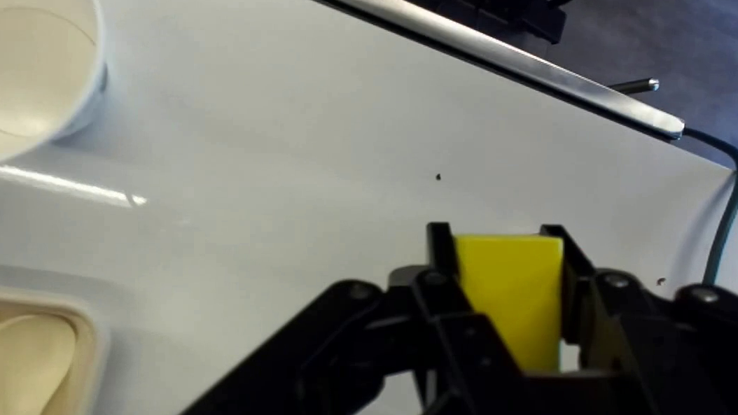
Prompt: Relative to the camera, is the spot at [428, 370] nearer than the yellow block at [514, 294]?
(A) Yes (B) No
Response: A

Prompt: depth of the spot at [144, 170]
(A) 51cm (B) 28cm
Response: B

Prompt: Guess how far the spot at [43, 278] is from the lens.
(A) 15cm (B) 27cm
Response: B

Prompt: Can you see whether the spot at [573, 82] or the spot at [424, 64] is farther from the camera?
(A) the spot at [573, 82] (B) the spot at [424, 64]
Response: A

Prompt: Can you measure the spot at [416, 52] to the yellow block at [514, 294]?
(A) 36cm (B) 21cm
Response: B

